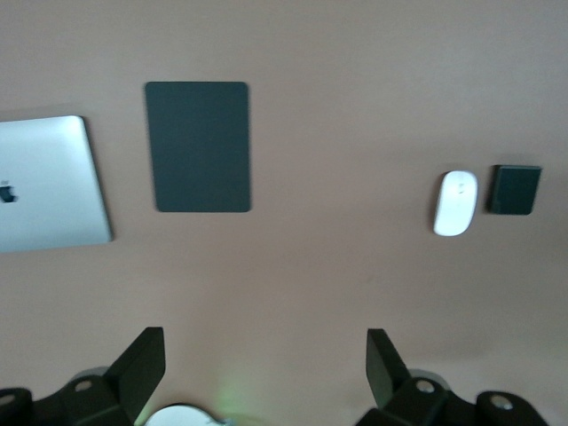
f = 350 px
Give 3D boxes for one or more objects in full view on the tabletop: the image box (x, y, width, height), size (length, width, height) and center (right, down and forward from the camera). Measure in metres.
- white computer mouse: [434, 170, 43, 66]; [0.107, 0.061, 0.025]; [0.288, -0.017, 0.578] m

